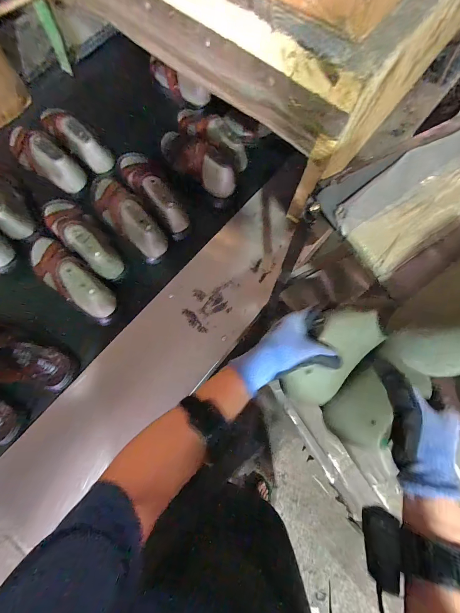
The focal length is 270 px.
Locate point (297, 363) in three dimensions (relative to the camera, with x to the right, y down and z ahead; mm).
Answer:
(85, 75, 332)

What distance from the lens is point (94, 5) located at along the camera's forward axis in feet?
2.077

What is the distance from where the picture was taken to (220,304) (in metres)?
0.669

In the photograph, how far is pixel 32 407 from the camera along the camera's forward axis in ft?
1.918

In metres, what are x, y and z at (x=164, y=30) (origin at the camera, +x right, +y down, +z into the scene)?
(-0.129, -0.544, 0.569)

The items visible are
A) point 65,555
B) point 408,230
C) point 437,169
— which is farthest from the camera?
point 437,169

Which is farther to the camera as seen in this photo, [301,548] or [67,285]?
[301,548]

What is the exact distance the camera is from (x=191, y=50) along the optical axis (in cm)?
56.3

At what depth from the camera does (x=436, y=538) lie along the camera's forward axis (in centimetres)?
25.4

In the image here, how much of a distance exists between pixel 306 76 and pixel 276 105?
0.076 meters

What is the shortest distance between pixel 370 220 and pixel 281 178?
0.554m

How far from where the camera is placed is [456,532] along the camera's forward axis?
0.250 metres

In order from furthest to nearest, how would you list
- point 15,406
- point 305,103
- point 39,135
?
1. point 39,135
2. point 15,406
3. point 305,103

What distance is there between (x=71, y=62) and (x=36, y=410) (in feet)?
3.380

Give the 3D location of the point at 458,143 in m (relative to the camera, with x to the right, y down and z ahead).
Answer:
(0.276, -0.194, 0.339)

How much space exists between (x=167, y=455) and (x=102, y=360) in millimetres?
404

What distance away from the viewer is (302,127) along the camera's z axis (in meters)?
0.533

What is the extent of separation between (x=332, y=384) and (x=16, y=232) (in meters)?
0.795

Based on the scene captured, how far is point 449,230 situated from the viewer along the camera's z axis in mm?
293

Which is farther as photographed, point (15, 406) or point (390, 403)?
point (15, 406)

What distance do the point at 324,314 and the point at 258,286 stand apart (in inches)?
12.71

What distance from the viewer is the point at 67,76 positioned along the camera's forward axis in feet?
2.944

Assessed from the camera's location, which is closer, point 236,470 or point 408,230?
point 408,230
